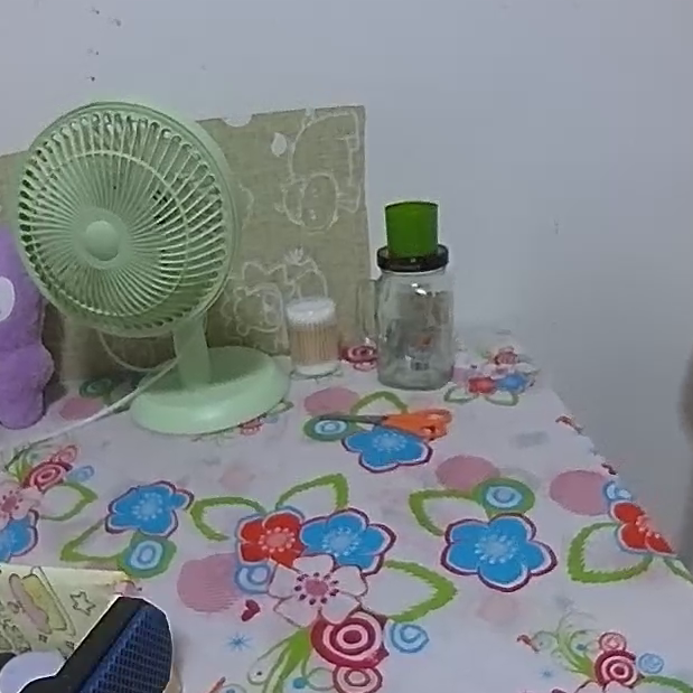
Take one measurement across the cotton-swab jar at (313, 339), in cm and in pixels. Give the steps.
True span ≈ 8.7 cm
Opposite edges: (308, 297), (319, 375)
Span in pixels = sqrt((319 - 308)^2 + (375 - 297)^2) = 79 px
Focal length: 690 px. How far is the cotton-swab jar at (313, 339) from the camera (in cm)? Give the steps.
Distance = focal length * true span / span in pixels = 690 * 8.7 / 79 = 76.0 cm
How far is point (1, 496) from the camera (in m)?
0.543
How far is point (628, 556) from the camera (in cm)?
48.1
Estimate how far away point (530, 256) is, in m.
0.828
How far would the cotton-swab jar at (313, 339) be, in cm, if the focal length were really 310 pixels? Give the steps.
Distance = focal length * true span / span in pixels = 310 * 8.7 / 79 = 34.1 cm
